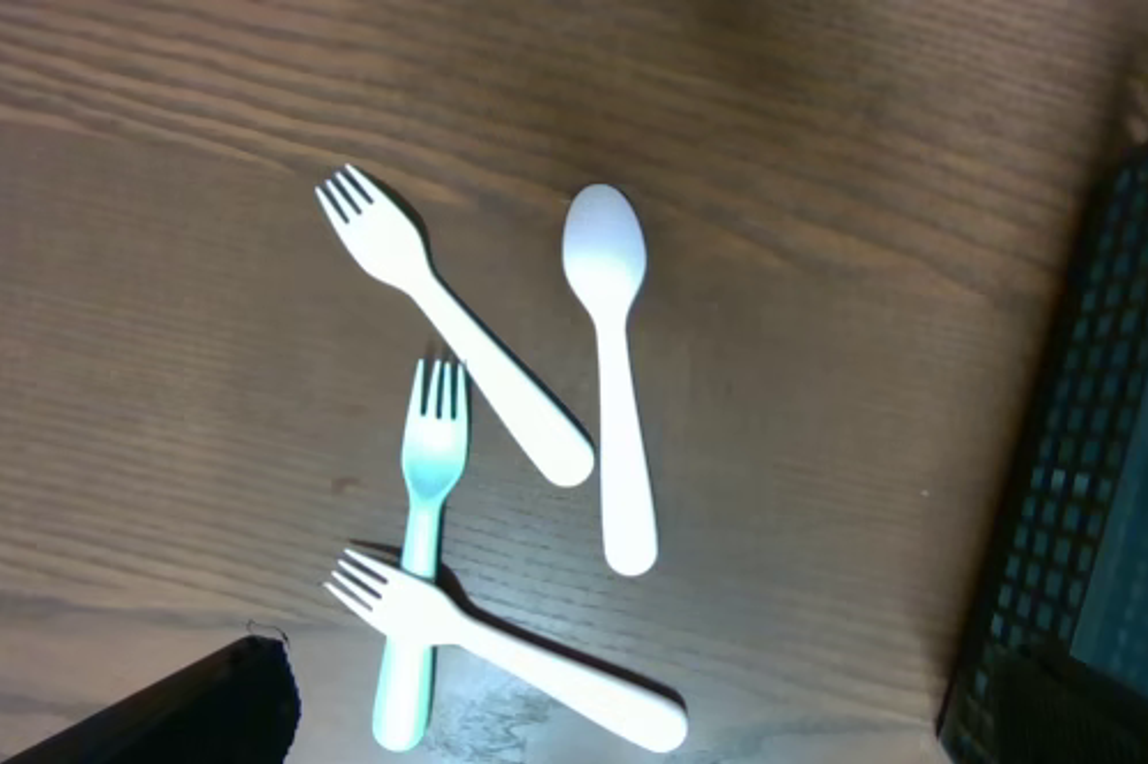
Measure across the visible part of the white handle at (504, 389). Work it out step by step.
True size: about 10.3 cm
Edge pixels: (415, 293), (585, 477)
Size in pixels = sqrt((585 - 415)^2 + (477 - 293)^2) = 251 px
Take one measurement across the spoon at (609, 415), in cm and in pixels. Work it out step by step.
True size: about 16.0 cm
Edge pixels: (601, 184), (616, 571)
Size in pixels = sqrt((616 - 601)^2 + (571 - 184)^2) = 387 px
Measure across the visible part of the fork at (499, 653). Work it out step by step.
True size: about 16.1 cm
Edge pixels: (332, 573), (681, 740)
Size in pixels = sqrt((681 - 332)^2 + (740 - 573)^2) = 387 px
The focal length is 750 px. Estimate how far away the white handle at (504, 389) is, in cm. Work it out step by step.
Depth = focal length * true size / size in pixels = 750 * 10.3 / 251 = 30.8 cm
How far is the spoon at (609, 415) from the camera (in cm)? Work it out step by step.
Depth = focal length * true size / size in pixels = 750 * 16.0 / 387 = 31.0 cm
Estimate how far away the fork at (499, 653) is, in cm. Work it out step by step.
Depth = focal length * true size / size in pixels = 750 * 16.1 / 387 = 31.2 cm
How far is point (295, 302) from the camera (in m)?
0.306
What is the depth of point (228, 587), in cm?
30.7
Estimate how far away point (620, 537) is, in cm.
31.0
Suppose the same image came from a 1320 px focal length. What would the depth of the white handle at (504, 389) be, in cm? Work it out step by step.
Depth = focal length * true size / size in pixels = 1320 * 10.3 / 251 = 54.2 cm
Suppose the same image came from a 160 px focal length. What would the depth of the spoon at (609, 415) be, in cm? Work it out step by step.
Depth = focal length * true size / size in pixels = 160 * 16.0 / 387 = 6.6 cm
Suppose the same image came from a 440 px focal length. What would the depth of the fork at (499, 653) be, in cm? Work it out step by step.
Depth = focal length * true size / size in pixels = 440 * 16.1 / 387 = 18.3 cm
